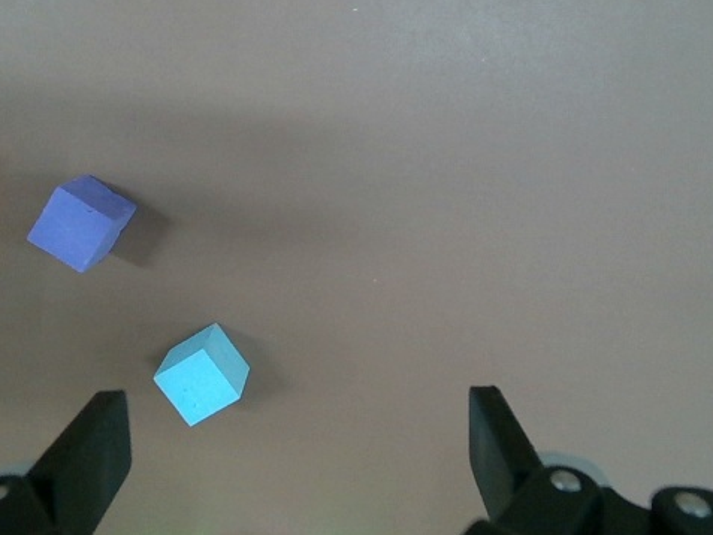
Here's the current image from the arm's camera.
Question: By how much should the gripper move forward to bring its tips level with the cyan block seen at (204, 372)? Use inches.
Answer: About 14.1 in

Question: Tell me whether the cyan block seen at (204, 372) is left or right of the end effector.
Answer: Left

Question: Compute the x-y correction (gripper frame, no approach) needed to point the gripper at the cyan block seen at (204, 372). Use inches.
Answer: 4.4 in left and 6.2 in down

